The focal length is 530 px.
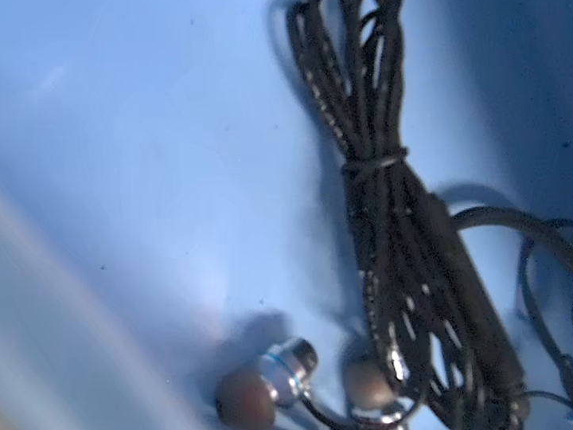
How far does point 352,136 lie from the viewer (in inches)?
4.92

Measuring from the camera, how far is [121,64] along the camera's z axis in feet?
0.287

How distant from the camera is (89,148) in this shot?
0.085 m

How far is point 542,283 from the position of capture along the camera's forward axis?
0.178 m

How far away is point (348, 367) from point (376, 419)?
0.53 inches

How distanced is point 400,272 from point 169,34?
0.239ft

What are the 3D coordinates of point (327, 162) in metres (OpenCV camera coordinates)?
(0.007, -0.010, 0.125)

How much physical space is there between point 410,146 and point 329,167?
1.00 inches

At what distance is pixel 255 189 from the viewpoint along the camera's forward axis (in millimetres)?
111

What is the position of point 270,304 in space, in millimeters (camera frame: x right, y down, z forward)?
(-4, 18, 115)

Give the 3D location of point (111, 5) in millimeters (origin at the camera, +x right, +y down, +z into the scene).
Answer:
(-29, -32, 85)

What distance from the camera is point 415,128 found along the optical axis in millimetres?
142

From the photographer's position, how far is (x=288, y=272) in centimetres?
11.8

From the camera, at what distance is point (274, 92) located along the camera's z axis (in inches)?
4.47

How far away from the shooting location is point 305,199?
0.395ft
